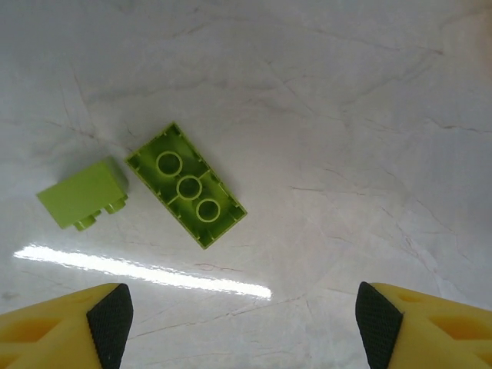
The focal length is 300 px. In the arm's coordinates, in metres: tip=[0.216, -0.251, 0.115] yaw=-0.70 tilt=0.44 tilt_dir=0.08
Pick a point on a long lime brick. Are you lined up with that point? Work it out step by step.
Long lime brick: at (186, 187)
Going straight down, the gripper lands at: (198, 231)
Gap right in the image ≈ -0.005 m
Gap up in the image ≈ 0.025 m
Image right, in the arm's axes = (cos(yaw), sin(yaw)) = (cos(-0.70), sin(-0.70)) = (0.765, -0.644)
Image up, in the arm's axes = (-sin(yaw), cos(yaw)) = (0.644, 0.765)
Move = gap right * image right + gap up * image up = -0.005 * (0.765, -0.644) + 0.025 * (0.644, 0.765) = (0.012, 0.022) m
Goal = tip + move = (0.216, -0.251) + (0.012, 0.022) = (0.228, -0.229) m
Distance to move = sqrt(0.012^2 + 0.022^2) = 0.025 m
Lined up (within 0.02 m)? 0.025 >= 0.02, so no
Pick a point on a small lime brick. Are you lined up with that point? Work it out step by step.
Small lime brick: at (83, 194)
Going straight down, the gripper lands at: (198, 231)
Gap right in the image ≈ -0.053 m
Gap up in the image ≈ 0.026 m
Image right, in the arm's axes = (cos(yaw), sin(yaw)) = (cos(-0.70), sin(-0.70)) = (0.765, -0.644)
Image up, in the arm's axes = (-sin(yaw), cos(yaw)) = (0.644, 0.765)
Move = gap right * image right + gap up * image up = -0.053 * (0.765, -0.644) + 0.026 * (0.644, 0.765) = (-0.024, 0.054) m
Goal = tip + move = (0.216, -0.251) + (-0.024, 0.054) = (0.192, -0.197) m
Distance to move = sqrt((-0.024)^2 + 0.054^2) = 0.059 m
Lined up (within 0.02 m)? 0.059 >= 0.02, so no
